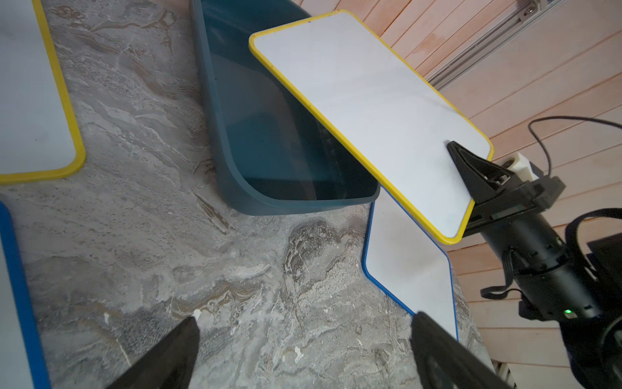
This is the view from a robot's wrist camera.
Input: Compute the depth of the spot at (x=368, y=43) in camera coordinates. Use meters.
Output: 0.302 meters
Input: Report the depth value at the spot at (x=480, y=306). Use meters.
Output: 0.596 meters
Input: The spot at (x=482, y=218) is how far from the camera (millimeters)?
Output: 233 millimeters
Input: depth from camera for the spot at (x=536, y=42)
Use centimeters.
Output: 51.2 centimeters
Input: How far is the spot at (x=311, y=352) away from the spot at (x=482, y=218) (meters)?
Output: 0.233 meters
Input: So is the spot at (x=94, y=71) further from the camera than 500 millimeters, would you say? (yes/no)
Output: No
